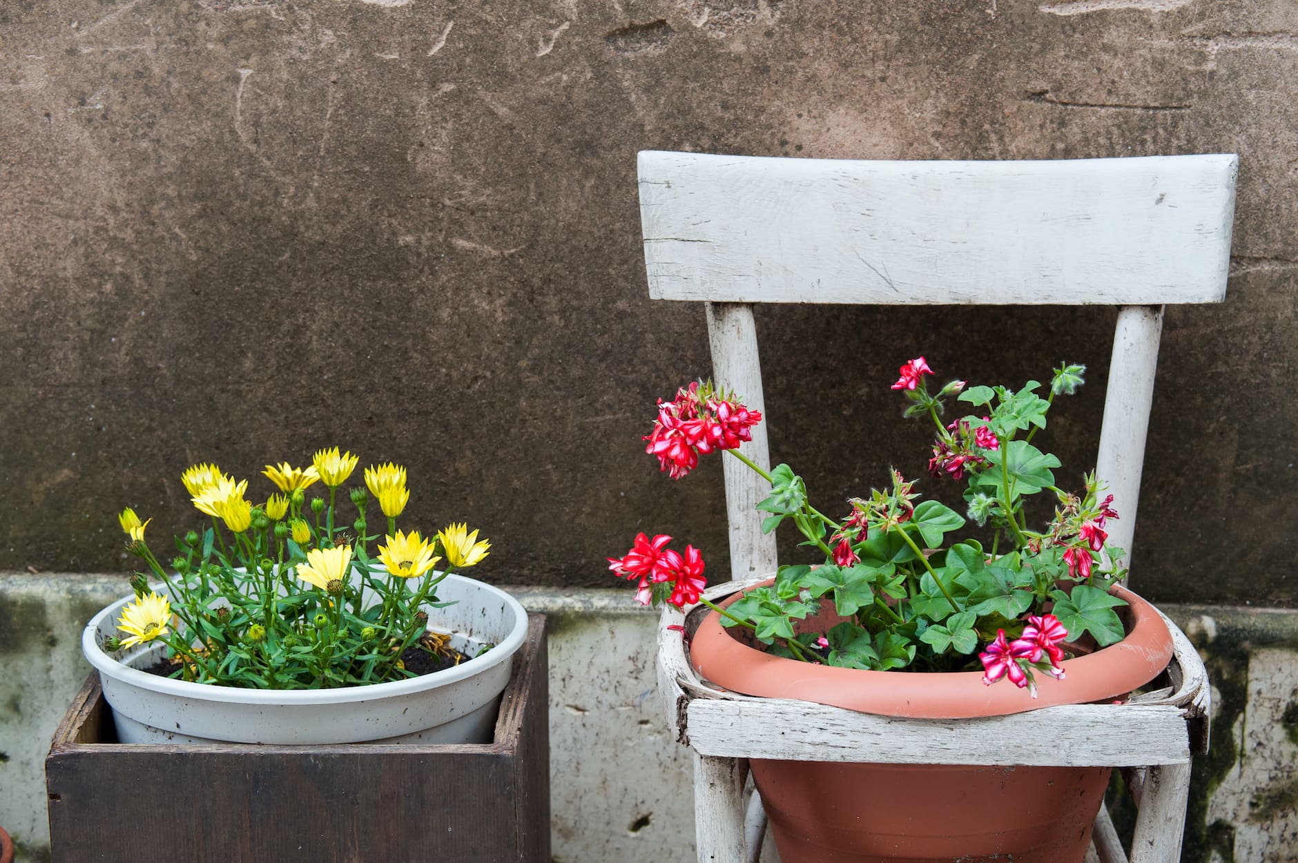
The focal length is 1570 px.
**Question:** Is the wooden crate @ x=306, y=793 in excess of 2 metres from the lens?
**Answer:** no

**Question:** What's the camera's distance to point x=772, y=327?
**Answer:** 1.46 metres

**Question:** Which one is farther, camera-wise: the terracotta pot rim @ x=935, y=688 or the weathered wood plank @ x=936, y=228?
**Answer:** the weathered wood plank

**Question:** distance camera point x=989, y=239
**Answer:** 1.23 metres

**Question:** Please give distance of the weathered wood plank @ x=936, y=228 from the chair seat @ x=931, y=739.
**Answer:** 0.45 metres

